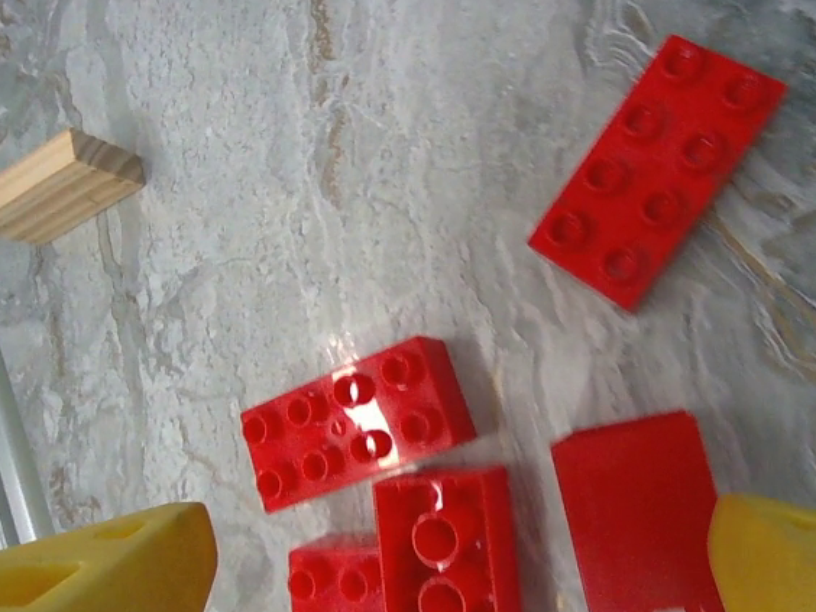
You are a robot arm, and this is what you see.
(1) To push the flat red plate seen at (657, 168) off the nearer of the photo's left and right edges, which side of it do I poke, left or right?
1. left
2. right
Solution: 1
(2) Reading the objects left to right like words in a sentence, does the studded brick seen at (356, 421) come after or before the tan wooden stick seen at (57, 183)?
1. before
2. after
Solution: 2
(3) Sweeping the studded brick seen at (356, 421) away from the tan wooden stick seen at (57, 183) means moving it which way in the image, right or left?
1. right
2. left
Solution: 1
